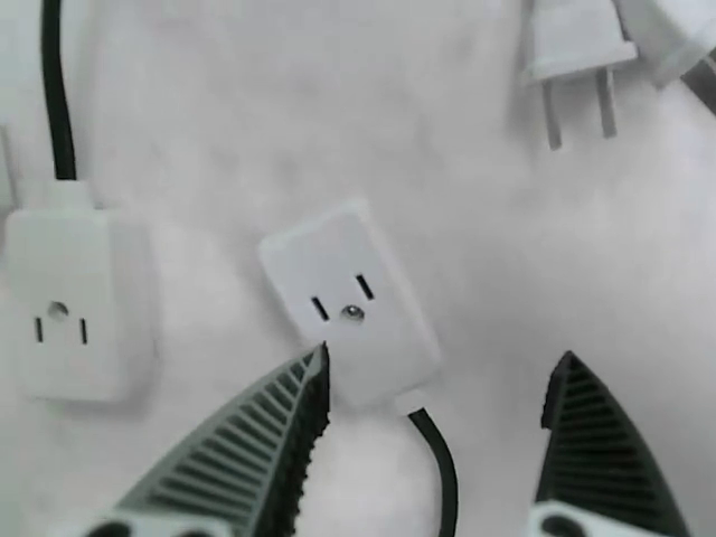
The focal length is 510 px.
**Question:** Report the depth value at the white socket near x=352, y=302.
**Answer:** Roughly 0.126 m.

**Question:** Does pixel x=68, y=62 lie beyond 0.06 m of the camera? True or false?
**Answer:** true

**Question:** What distance separates the white socket near x=352, y=302 from pixel x=492, y=192?
**Answer:** Straight line: 0.043 m.

**Question:** How far away from the viewer does pixel x=208, y=124 sit?
**Answer:** 0.122 m or so.

**Question:** Give the depth of pixel x=109, y=304 relative to the camera.
**Answer:** The camera is 0.116 m from pixel x=109, y=304.

